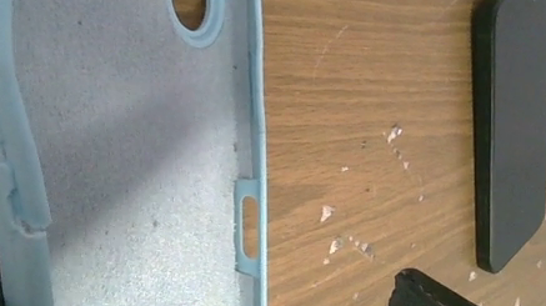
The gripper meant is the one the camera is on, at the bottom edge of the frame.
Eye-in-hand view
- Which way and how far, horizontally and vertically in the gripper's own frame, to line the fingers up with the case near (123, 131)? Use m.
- 0.019 metres left, 0.023 metres up.
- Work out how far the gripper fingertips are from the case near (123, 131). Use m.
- Approximately 0.041 metres.
